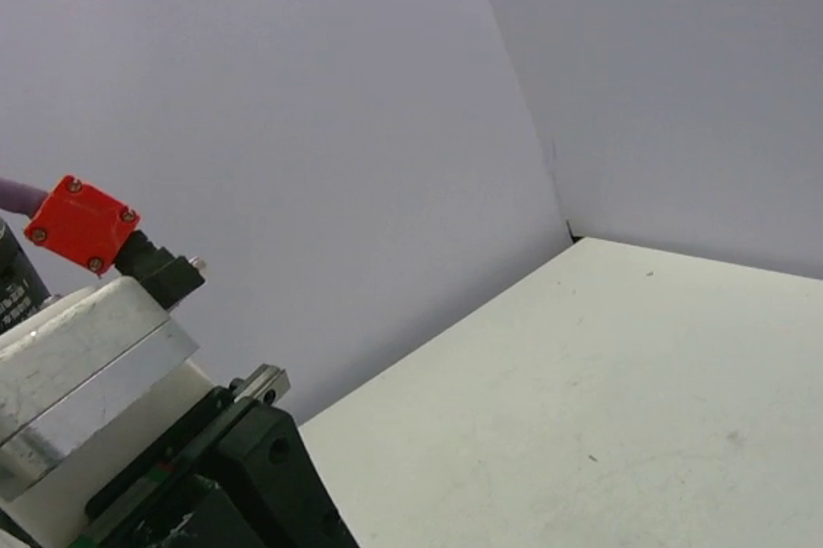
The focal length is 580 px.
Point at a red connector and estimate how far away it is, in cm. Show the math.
Position in the image: (82, 224)
Endpoints: (64, 257), (101, 192)
Apparent size = √((101 − 64)² + (257 − 192)²) = 75 px
Actual size ≈ 1.6 cm
Depth = focal length × actual size ÷ apparent size = 580 × 1.6 ÷ 75 = 12.4 cm
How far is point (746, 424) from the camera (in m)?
0.473
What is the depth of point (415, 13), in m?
0.762
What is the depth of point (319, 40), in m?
0.708
